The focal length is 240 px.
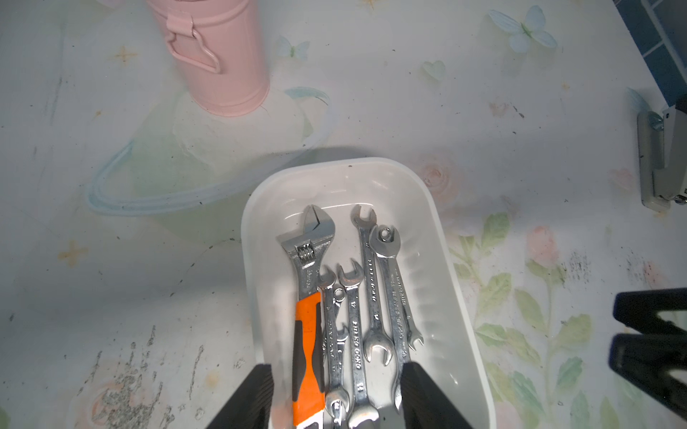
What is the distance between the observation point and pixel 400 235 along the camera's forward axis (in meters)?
0.269

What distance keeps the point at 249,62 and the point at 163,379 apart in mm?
284

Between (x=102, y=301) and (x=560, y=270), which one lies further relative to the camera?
(x=560, y=270)

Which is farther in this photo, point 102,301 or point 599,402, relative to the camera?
point 599,402

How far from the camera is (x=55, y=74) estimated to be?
0.264 meters

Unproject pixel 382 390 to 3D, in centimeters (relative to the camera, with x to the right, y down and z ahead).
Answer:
(4.4, 14.6, 23.0)

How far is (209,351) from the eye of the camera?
0.721 ft

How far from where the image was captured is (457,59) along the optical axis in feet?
1.146

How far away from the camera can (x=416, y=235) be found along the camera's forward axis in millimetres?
244

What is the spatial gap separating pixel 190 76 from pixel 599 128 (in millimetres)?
544

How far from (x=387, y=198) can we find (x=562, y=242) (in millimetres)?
234

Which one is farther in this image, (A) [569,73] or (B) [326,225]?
(A) [569,73]

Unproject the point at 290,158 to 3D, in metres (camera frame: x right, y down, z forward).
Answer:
(-0.054, -0.073, 0.276)

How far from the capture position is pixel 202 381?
21.4 cm

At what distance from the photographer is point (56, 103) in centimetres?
25.7

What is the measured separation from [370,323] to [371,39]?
1.149ft

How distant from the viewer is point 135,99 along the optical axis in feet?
0.879

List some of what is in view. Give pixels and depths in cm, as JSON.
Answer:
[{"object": "open-ended wrenches", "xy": [372, 293], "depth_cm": 25.1}, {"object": "adjustable wrench", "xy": [308, 244], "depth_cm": 25.2}]
